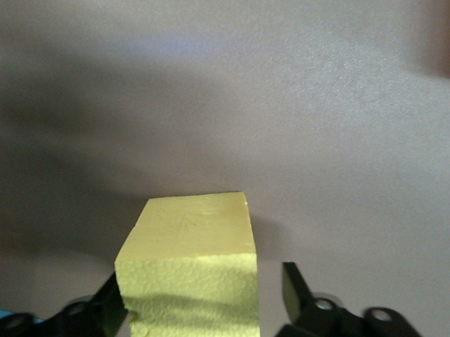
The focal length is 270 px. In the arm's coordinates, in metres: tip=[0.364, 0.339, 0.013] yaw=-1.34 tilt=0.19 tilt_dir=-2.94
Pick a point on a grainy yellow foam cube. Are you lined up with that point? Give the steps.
Grainy yellow foam cube: pixel (186, 259)
Going straight down, the gripper lands at: (210, 251)
Offset right in the picture ≈ -0.005 m
Offset up in the picture ≈ 0.039 m (measured in the arm's xy plane; from this camera angle, the point appears below the landing spot)
Picture right, in the arm's axes = (cos(yaw), sin(yaw)) = (cos(-1.34), sin(-1.34)) = (0.229, -0.973)
Picture up, in the arm's axes = (-sin(yaw), cos(yaw)) = (0.973, 0.229)
Move = offset right · picture right + offset up · picture up = -0.005 · (0.229, -0.973) + 0.039 · (0.973, 0.229) = (0.037, 0.014) m
Target = tip + move = (0.364, 0.339) + (0.037, 0.014) = (0.401, 0.353) m
Length of the move = √(0.037² + 0.014²) = 0.040 m
Lined up (within 0.02 m)? 0.040 ≥ 0.02, so no
